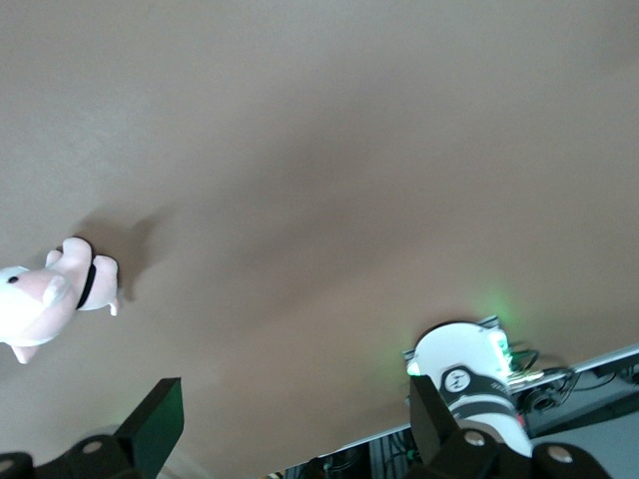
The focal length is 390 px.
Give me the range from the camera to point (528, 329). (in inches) 27.7in
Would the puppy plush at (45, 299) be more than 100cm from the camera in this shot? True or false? false
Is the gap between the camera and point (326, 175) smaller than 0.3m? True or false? false
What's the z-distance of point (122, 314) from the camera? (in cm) 71.0cm
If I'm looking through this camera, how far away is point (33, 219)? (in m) 0.608m
